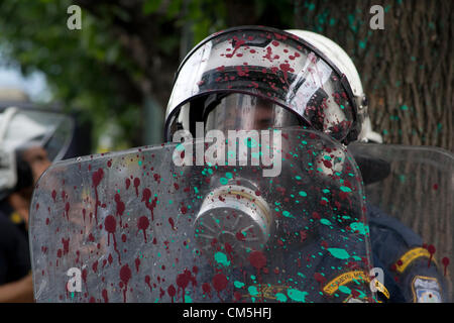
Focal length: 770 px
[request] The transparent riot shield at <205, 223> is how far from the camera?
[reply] Looks like 1.053 metres.
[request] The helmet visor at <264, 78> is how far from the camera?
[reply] Looks like 1.210 metres.
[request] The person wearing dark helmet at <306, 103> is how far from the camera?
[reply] Looks like 1.212 metres.
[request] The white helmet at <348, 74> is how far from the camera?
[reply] Looks like 1.328 metres.
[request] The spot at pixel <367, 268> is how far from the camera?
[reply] Looks like 1.026 metres.
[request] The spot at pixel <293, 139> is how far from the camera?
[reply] Looks like 1.045 metres.
